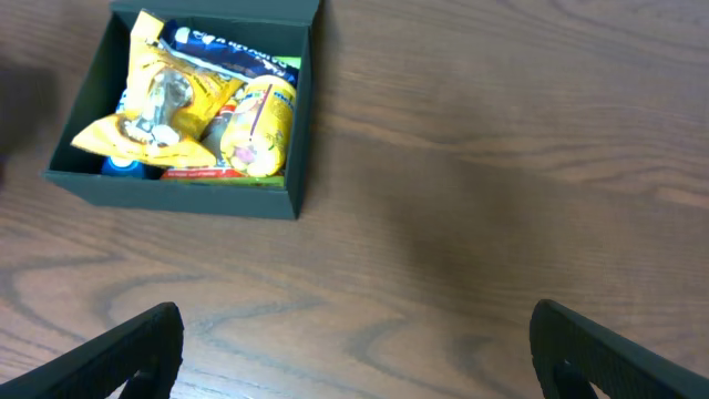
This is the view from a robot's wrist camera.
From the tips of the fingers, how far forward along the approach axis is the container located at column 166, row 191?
21.6 cm
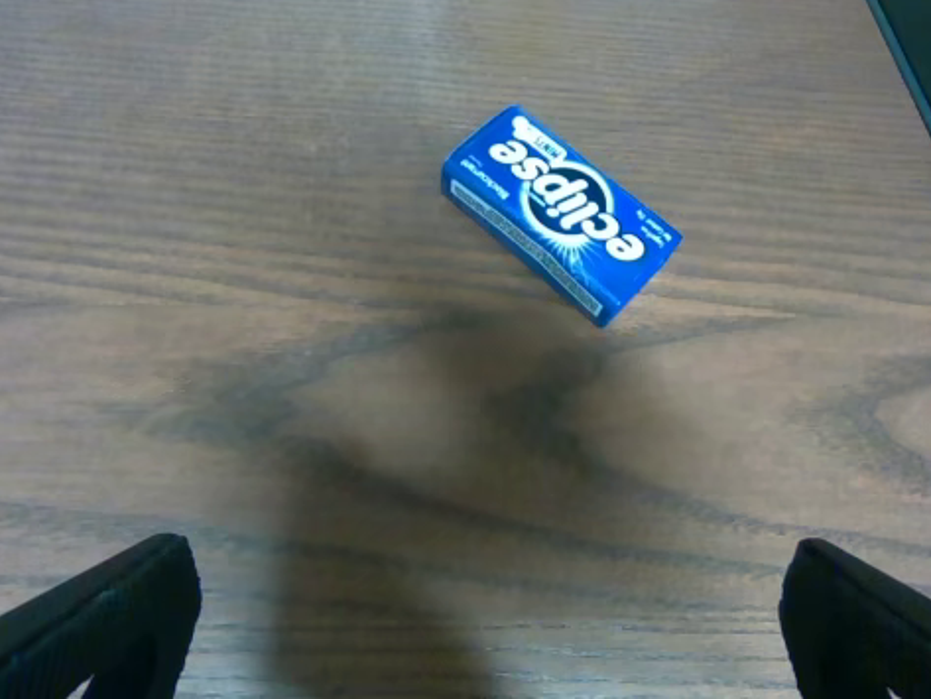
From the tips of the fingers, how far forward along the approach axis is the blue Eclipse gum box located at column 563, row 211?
13.6 cm
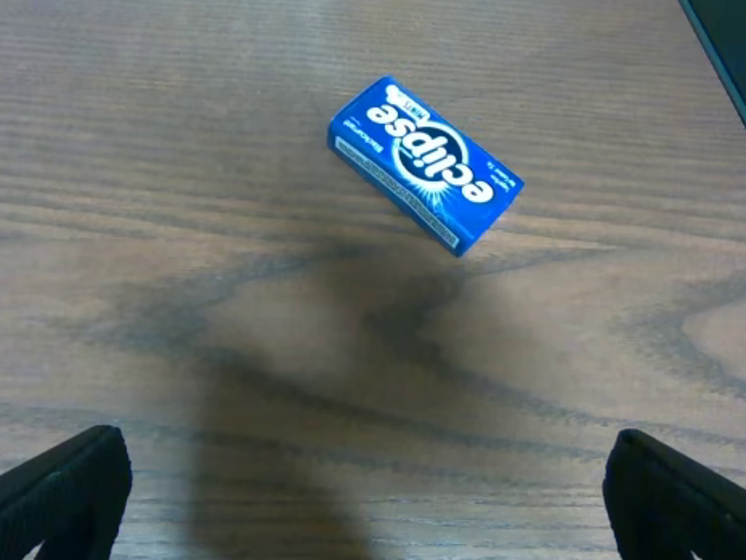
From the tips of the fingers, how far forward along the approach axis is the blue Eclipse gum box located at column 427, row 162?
13.6 cm
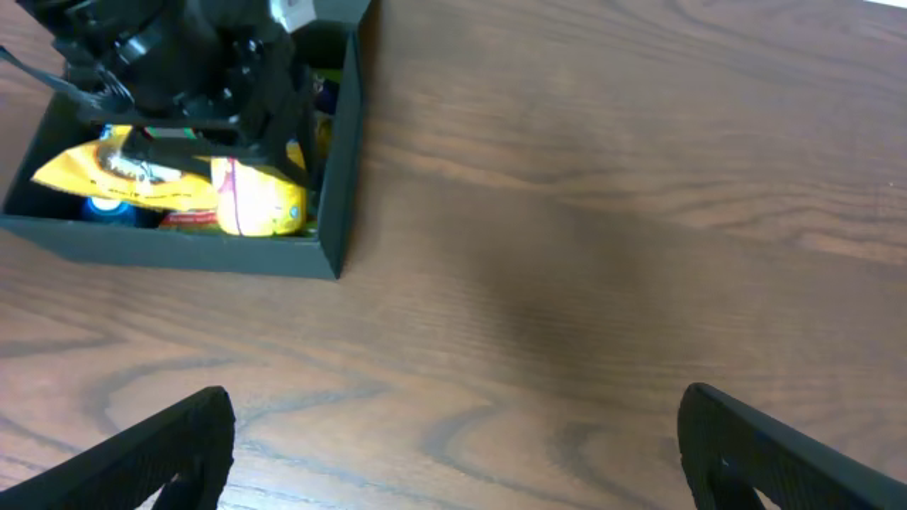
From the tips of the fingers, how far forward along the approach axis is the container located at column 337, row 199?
24.8 cm
